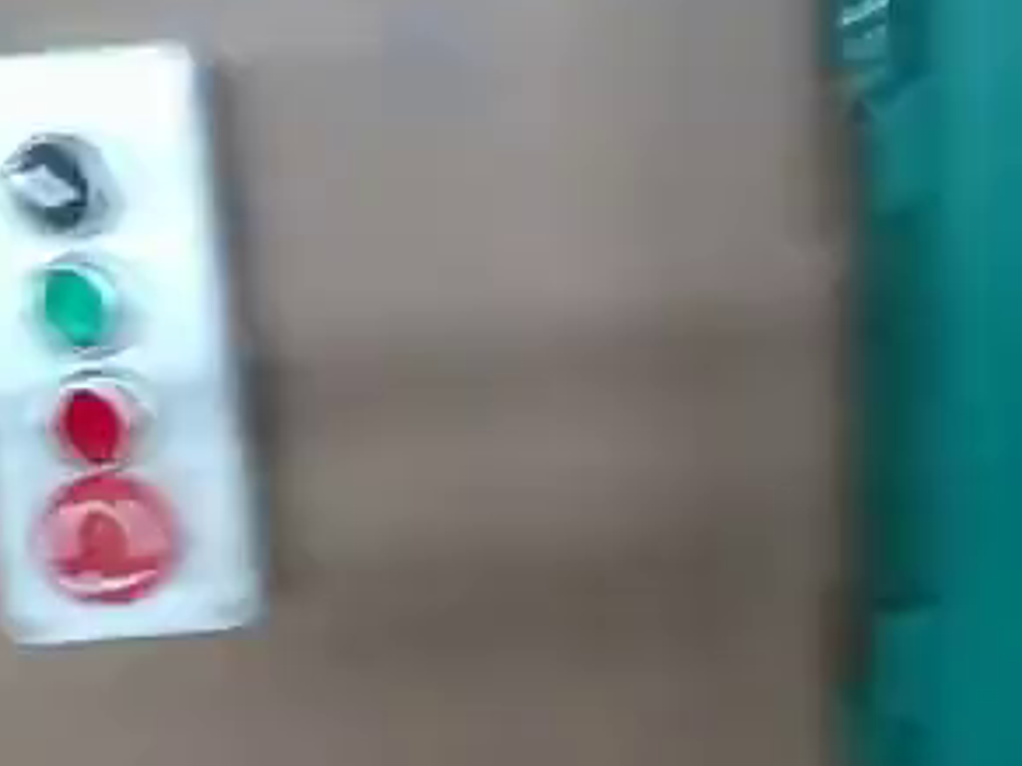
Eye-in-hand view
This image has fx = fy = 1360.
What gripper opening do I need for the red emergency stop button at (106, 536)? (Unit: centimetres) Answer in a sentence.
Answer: Width-wise, the red emergency stop button at (106, 536) comes in at 3.8 centimetres.
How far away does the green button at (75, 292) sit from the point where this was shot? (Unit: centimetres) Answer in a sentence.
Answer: From where the picture was taken, the green button at (75, 292) is about 37.0 centimetres away.
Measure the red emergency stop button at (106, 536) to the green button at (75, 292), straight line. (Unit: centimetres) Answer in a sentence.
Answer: The 3D distance between the red emergency stop button at (106, 536) and the green button at (75, 292) comes to 6.8 centimetres.
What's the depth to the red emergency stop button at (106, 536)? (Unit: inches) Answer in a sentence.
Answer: The red emergency stop button at (106, 536) is at a depth of 14.9 inches.
